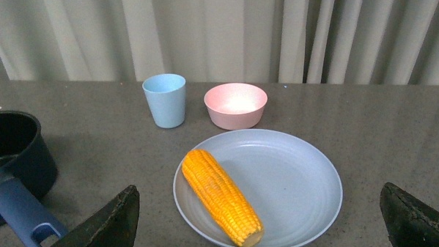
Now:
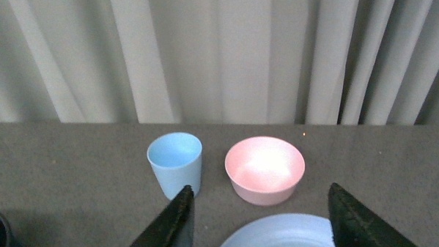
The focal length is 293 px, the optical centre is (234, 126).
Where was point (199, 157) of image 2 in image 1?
[183, 88]
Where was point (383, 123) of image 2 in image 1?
[341, 82]
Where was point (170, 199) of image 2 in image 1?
[160, 127]
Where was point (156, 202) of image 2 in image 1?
[148, 129]
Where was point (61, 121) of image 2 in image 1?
[70, 79]
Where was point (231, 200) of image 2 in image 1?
[208, 127]
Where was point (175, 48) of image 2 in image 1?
[167, 13]
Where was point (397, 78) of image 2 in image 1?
[348, 40]
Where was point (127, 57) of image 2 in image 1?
[128, 19]
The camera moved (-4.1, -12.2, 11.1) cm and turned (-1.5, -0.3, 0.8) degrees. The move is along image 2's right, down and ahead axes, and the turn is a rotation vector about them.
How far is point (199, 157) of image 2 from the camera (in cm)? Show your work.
In image 1: (183, 88)
Lens distortion: small
Corrected for the turn = (183, 88) rotated by (1.5, 0.3, -0.8) degrees = (184, 81)
Parallax in y = 81 − 157 = -76 px
Pixels from centre = 81 − 126 = -45 px
Depth = (focal length × move down − pixels from centre × move ahead) / parallax = (293 × (-12.2) − (-45) × 11.1) / (-76) = (-3574.6 − (-499.5)) / (-76) = -3075.1 / (-76) = 40.5 cm
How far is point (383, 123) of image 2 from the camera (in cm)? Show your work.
In image 1: (341, 82)
Lens distortion: small
Corrected for the turn = (341, 82) rotated by (1.5, 0.3, -0.8) degrees = (343, 73)
Parallax in y = 73 − 123 = -50 px
Pixels from centre = 73 − 126 = -53 px
Depth = (focal length × move down − pixels from centre × move ahead) / parallax = (293 × (-12.2) − (-53) × 11.1) / (-50) = (-3574.6 − (-588.3)) / (-50) = -2986.3 / (-50) = 59.7 cm
